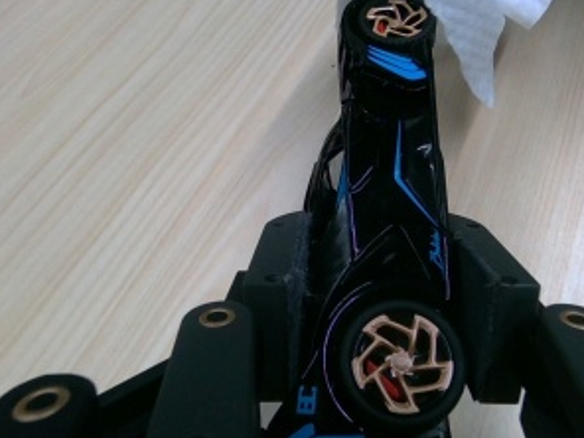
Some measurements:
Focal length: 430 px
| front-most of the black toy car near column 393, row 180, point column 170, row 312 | The black toy car near column 393, row 180. |
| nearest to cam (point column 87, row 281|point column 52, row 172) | Point column 87, row 281. |
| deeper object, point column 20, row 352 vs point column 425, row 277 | Point column 20, row 352. |
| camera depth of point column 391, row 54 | 9.6 cm. |
